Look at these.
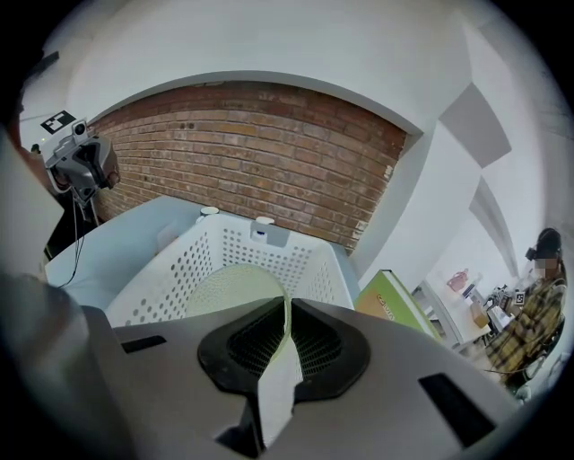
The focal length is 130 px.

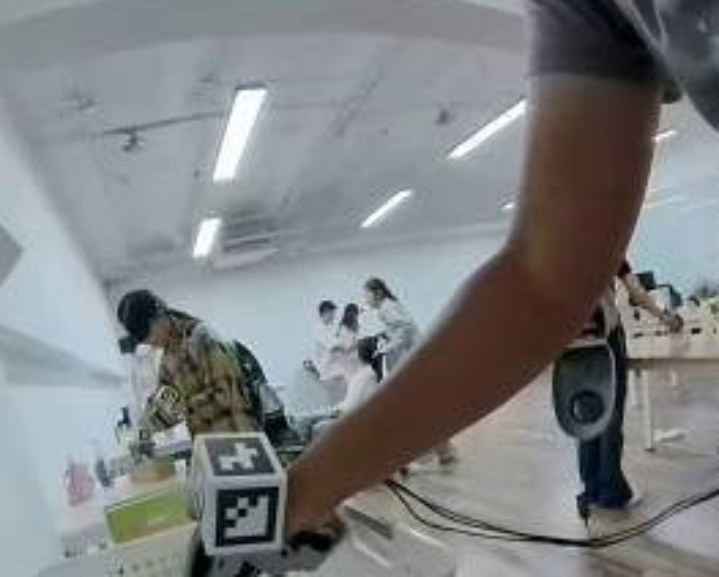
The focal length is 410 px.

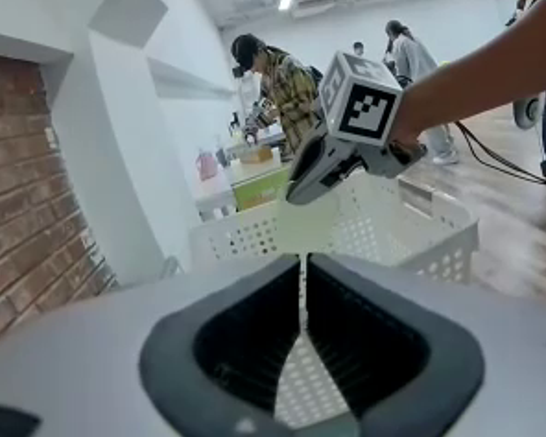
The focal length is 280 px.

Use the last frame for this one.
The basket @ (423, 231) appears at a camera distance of 14.2in.
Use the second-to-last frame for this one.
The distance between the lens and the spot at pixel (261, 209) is 190.6in.
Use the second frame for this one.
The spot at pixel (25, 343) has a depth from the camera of 49.3in.
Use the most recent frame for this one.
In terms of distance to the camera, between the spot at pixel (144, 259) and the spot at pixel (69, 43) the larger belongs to the spot at pixel (144, 259).
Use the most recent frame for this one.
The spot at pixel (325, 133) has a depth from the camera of 13.1in.
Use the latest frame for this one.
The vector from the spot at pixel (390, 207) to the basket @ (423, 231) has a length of 3.4in.
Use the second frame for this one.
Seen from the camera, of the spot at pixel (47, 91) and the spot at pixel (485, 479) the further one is the spot at pixel (485, 479).
